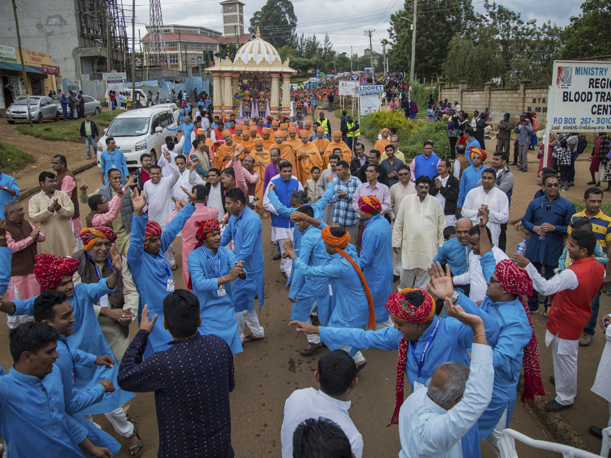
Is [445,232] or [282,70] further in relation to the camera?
[282,70]

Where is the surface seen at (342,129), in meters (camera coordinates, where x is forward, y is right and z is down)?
(16.21, 1.34, -3.63)

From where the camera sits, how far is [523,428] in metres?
4.10

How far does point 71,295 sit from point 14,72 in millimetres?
32384

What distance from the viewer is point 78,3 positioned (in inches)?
1409

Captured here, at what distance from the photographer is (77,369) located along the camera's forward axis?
3.22m

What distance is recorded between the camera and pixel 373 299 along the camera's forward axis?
5033mm

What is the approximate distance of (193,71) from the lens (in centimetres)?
6318

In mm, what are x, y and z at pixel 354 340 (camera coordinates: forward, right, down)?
(3227, 358, 810)

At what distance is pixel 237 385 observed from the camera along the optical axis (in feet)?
15.3

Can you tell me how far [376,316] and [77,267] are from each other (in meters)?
3.17

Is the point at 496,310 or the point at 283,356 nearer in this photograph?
the point at 496,310

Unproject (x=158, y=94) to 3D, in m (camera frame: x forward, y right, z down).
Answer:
(36.70, -12.15, -11.09)

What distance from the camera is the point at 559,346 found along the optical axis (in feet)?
12.9

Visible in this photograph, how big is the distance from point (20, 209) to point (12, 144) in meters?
15.5

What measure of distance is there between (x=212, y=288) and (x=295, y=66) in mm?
65789

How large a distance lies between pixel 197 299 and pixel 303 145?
27.3ft

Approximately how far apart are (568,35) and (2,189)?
31542 mm

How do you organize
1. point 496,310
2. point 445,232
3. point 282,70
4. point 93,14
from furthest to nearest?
1. point 93,14
2. point 282,70
3. point 445,232
4. point 496,310

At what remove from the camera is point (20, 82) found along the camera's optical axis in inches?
1176

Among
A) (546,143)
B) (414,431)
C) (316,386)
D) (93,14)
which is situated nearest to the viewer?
(414,431)

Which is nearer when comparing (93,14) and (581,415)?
(581,415)

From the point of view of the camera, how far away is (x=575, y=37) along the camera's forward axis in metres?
25.5
